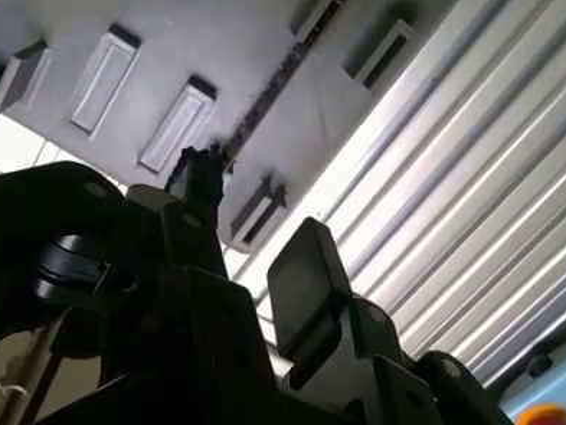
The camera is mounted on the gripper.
Which sits closer to the camera, the spot at (510, 146) or the spot at (421, 404), in this frame? -> the spot at (421, 404)
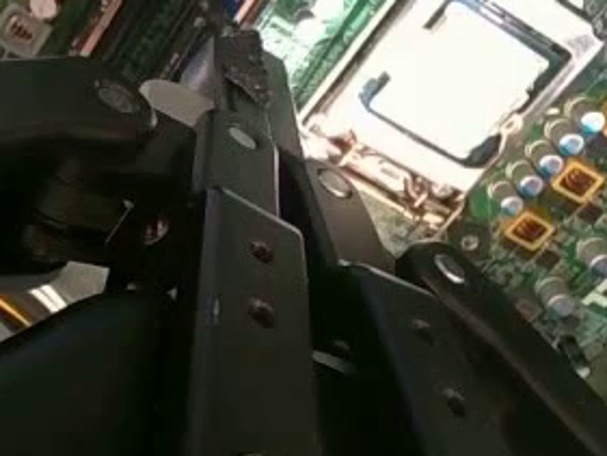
Which sits closer to the camera, the spot at (452, 314) or the spot at (376, 68), in this frame? -> the spot at (452, 314)
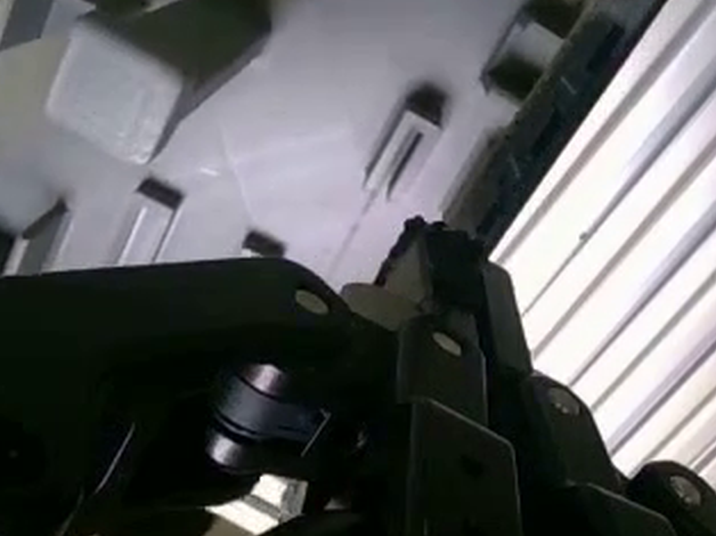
Which sits closer to the camera, the spot at (505, 350) or the spot at (573, 261), in this frame? -> the spot at (505, 350)
